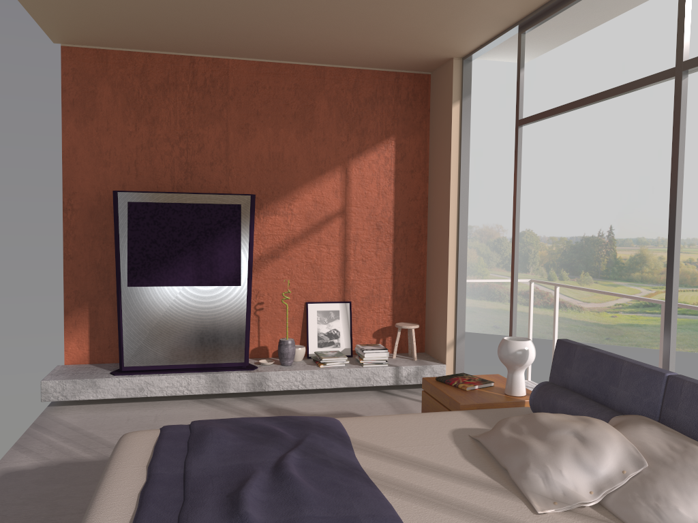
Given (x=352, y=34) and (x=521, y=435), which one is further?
(x=352, y=34)

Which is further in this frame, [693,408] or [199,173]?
[199,173]

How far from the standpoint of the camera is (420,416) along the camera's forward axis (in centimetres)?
321

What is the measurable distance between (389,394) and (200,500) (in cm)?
372

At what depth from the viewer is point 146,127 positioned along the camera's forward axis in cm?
558

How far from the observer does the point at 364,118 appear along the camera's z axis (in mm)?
6041

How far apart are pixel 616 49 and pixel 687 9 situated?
19.7m

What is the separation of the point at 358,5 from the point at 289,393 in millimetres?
3415

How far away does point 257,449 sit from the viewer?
261 centimetres

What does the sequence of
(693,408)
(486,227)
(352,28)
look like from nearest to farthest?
(693,408) → (352,28) → (486,227)

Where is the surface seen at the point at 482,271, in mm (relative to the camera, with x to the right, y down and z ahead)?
(5016, 370, 22636)

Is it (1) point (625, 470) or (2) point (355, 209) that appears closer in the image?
(1) point (625, 470)

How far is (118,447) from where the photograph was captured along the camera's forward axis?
8.91 feet

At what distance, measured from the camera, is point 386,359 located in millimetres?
5942

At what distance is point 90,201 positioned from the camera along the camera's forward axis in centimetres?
550

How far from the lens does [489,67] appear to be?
2220 cm

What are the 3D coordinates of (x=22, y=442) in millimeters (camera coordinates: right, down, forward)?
(-2330, 1290, 4309)

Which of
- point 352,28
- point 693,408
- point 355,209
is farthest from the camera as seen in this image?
point 355,209

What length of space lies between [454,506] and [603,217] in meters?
20.5

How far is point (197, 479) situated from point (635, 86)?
308 centimetres

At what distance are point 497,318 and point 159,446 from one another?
68.4 feet

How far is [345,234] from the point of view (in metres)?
6.06

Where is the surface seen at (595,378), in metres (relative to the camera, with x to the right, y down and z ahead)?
(1.23, 0.59, 3.02)
